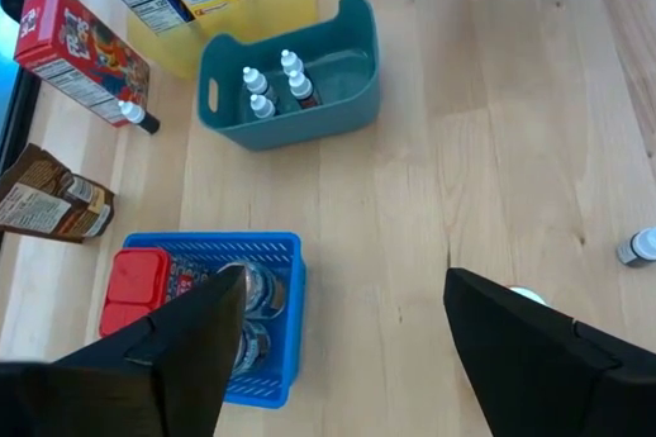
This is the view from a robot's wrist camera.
Q1. Left or right: which direction should I push the red carton at (70,50) to widen its gap from the photo's centre line?
A1. Left.

Q2. Because of the white-capped dropper bottle at (650,246), which side of the frame is the risky lane, right or left?
A2. Right.

